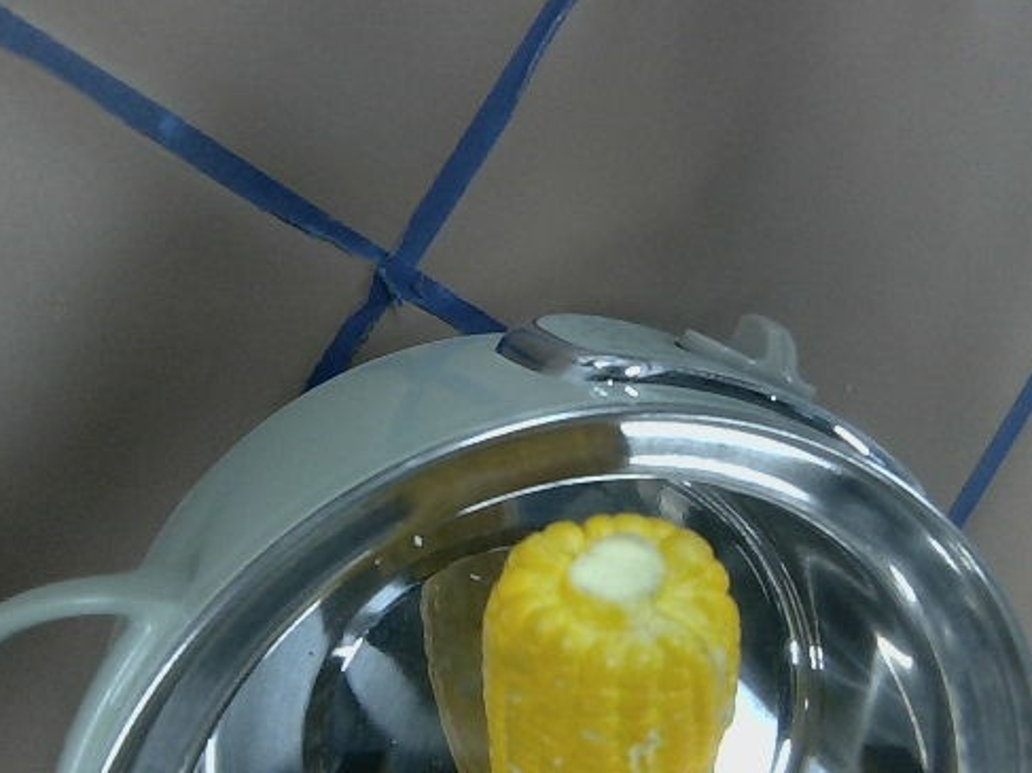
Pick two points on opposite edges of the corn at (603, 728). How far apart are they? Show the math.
Actual size ≈ 6.0 cm
Endpoints: (488, 728), (725, 728)
Size in pixels = 725 - 488 = 237 px
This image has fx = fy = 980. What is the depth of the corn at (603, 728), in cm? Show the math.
Distance from the camera = focal length · actual size / size in pixels = 980 · 6.0 / 237 = 24.8 cm
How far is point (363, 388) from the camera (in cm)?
26.3
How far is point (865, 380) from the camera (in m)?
0.366
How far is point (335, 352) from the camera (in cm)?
31.1
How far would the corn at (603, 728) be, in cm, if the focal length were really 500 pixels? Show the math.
Distance from the camera = focal length · actual size / size in pixels = 500 · 6.0 / 237 = 12.7 cm
